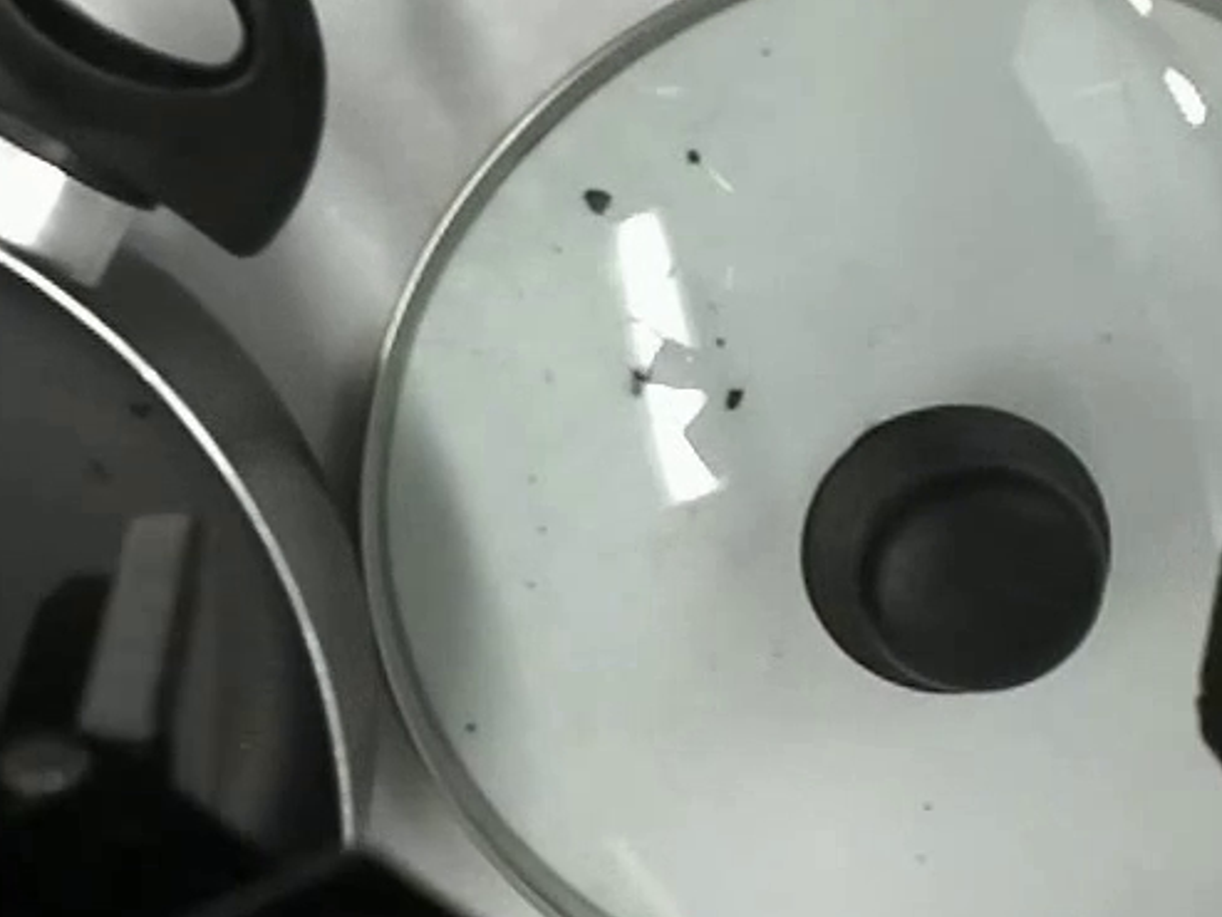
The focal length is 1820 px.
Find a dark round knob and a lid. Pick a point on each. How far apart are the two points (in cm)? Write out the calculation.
Dark round knob: pixel (960, 514), depth ≈ 35.3 cm
Lid: pixel (970, 278), depth ≈ 39.5 cm
Gap across the image ≈ 5.1 cm
Depth gap = 39.5 − 35.3 = 4.2 cm
Total distance = √(gap across the image² + depth gap²) = √(5.1² + 4.2²) = 6.6 cm
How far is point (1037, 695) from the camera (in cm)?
40.9
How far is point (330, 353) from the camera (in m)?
0.414
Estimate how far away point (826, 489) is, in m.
0.395
